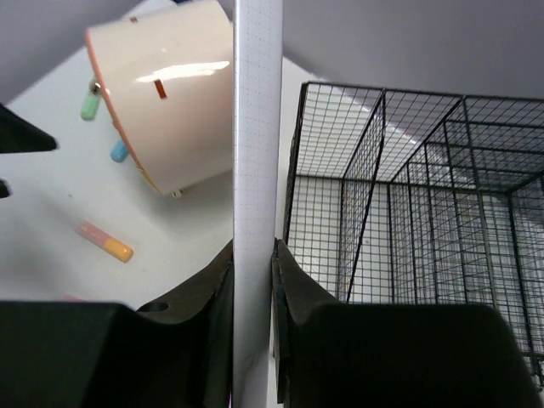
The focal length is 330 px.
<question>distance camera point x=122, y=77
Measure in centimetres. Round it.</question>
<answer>37 cm</answer>
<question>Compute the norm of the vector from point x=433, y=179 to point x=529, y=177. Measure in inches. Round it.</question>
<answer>6 in</answer>
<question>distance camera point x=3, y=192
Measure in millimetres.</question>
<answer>276 mm</answer>
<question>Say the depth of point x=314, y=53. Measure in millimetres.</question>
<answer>651 mm</answer>
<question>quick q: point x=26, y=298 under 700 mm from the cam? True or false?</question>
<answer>true</answer>
